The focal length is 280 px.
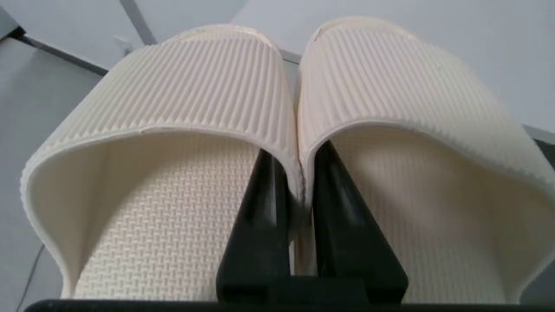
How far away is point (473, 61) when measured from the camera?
0.340 metres

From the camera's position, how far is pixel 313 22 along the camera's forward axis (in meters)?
0.385
